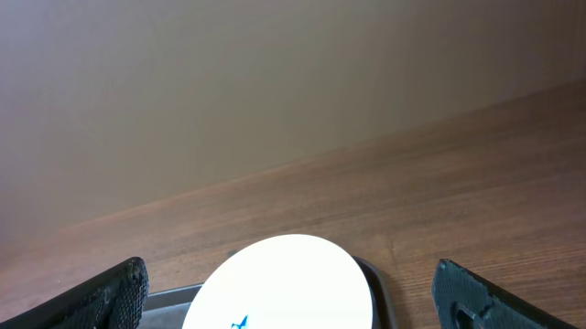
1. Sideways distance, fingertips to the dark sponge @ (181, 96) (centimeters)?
dark sponge not visible
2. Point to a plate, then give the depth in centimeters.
(282, 283), 32.2 cm
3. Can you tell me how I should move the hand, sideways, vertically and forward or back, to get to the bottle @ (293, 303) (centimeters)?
bottle not visible
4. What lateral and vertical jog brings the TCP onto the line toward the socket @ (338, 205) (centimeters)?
can't see any socket
